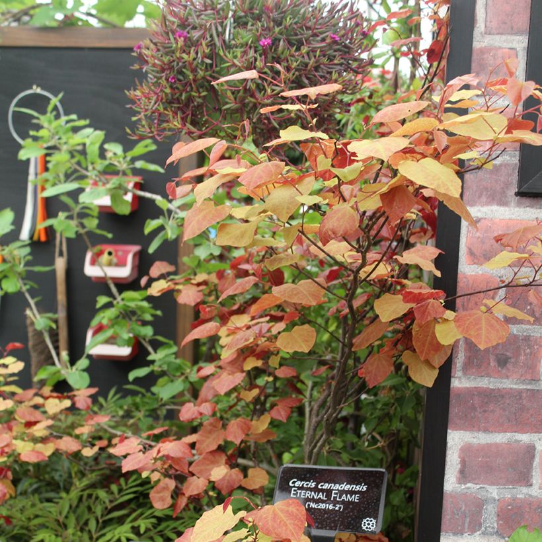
> Using depth, how far is the red brick at pixel (x=496, y=464) from the hanging decoration at pixel (x=33, y=179)? No need to be exact.
It's about 1.1 m.
> distance camera the orange leaf at pixel (x=313, y=90)
No need to be exact.
1.1 m from the camera.
> Depth of the hanging decoration from the viewer? No need to be exact.
Its depth is about 1.9 m.
> How far is the red brick at pixel (x=496, y=464) from me, looking through this camera? No need to be exact.
Estimated at 1.3 m.
> How far back from the spot at (x=333, y=43) is the spot at (x=123, y=259) along the optical axis? No need to be exact.
Roughly 0.7 m.
> Let me know whether the yellow leaf at pixel (x=477, y=125) is farther from the camera than 0.5 m.
Yes
> Looking at this photo, what's the depth of the spot at (x=14, y=303)? No need to be exact.
Roughly 2.1 m from the viewpoint.
